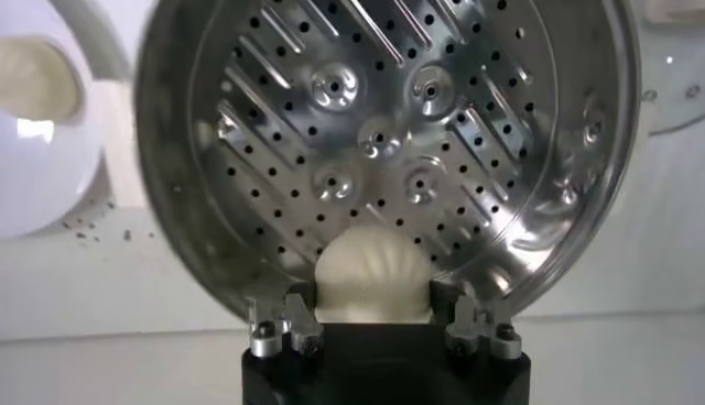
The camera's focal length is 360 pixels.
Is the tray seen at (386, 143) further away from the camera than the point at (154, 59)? Yes
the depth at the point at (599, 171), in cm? Around 23.6 centimetres
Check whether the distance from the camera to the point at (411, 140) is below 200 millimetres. No
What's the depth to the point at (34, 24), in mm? Around 340 millimetres
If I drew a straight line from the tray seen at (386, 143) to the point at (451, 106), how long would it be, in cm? Around 5.5 centimetres
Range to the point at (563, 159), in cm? Around 26.9 centimetres
